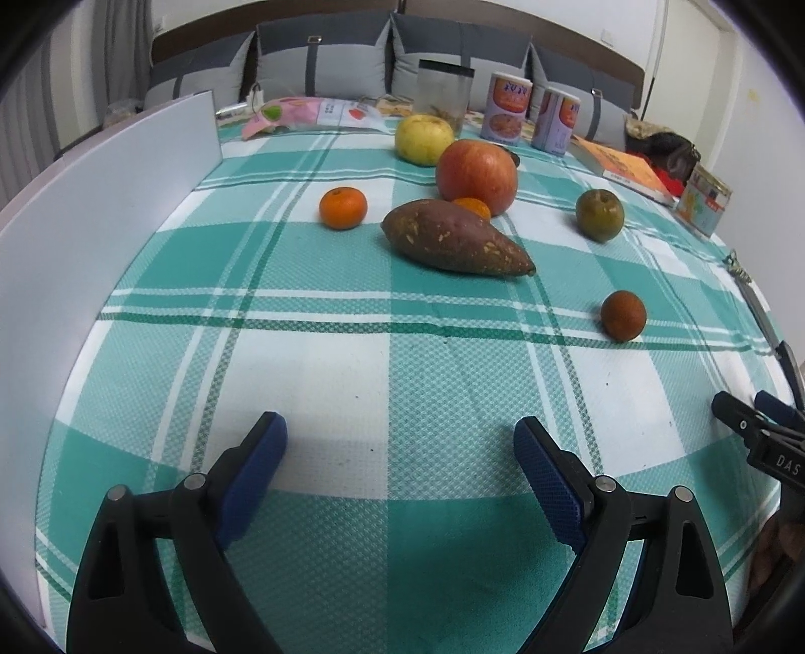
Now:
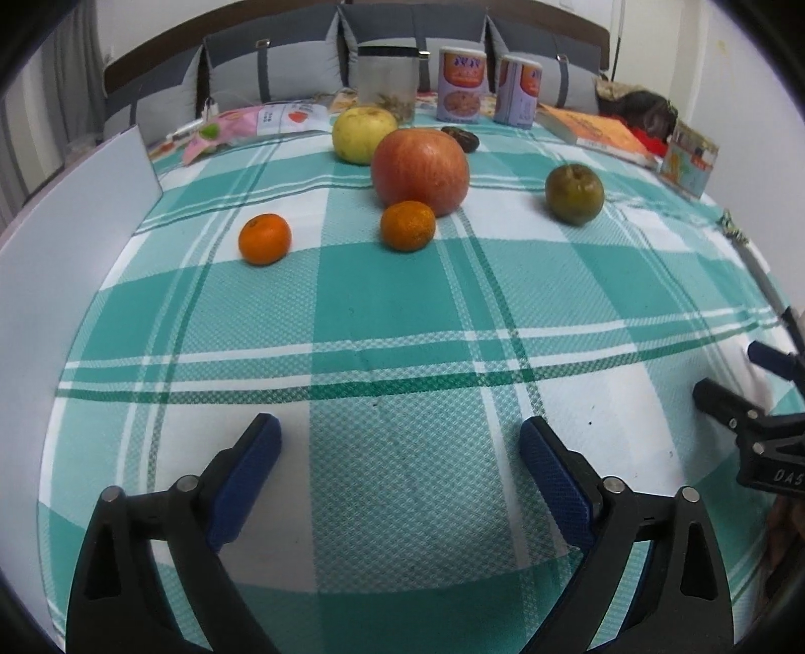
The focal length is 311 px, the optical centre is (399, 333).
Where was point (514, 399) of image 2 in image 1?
[551, 355]
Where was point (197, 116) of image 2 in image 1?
[241, 100]
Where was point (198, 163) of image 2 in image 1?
[257, 140]
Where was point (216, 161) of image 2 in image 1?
[276, 140]
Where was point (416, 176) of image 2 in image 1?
[478, 179]
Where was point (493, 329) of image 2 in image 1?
[534, 304]
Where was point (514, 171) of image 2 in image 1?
[548, 191]
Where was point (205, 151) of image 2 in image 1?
[264, 130]
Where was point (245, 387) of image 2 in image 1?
[328, 319]
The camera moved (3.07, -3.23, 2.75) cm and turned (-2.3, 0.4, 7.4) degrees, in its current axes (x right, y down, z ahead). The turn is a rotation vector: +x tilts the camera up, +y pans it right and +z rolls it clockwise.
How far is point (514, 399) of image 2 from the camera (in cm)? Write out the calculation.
In image 1: (551, 355)
Lens distortion: too large to triangulate
Estimated depth ~ 12.2 cm
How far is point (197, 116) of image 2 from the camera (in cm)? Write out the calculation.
In image 1: (241, 100)
Lens distortion: too large to triangulate
Estimated depth ~ 83.0 cm
